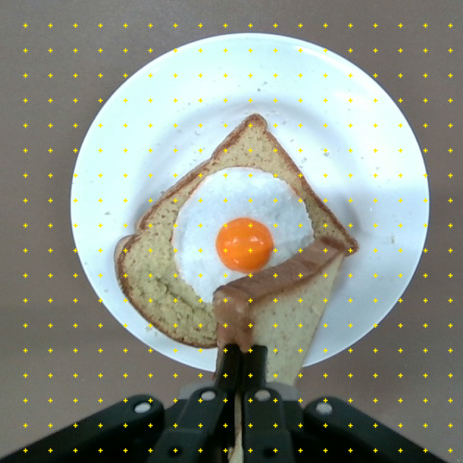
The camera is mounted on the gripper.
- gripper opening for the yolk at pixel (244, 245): 34 mm
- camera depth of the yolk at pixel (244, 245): 220 mm
